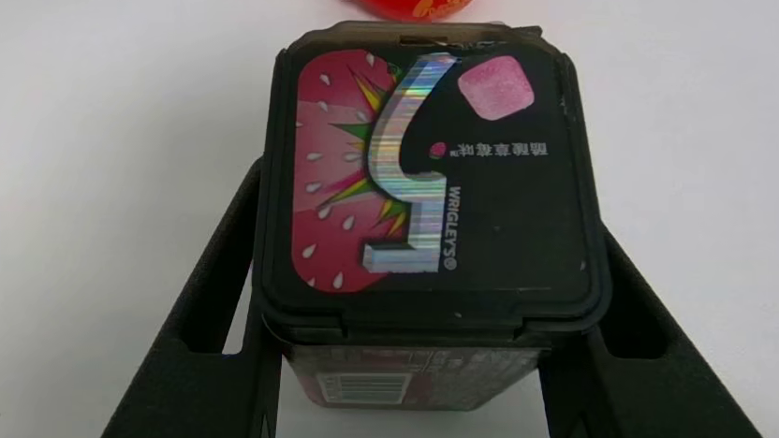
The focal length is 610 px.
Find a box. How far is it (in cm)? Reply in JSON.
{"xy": [431, 260], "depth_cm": 8.0}
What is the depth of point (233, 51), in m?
0.182
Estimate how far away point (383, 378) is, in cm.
10.0
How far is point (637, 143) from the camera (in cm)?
16.6
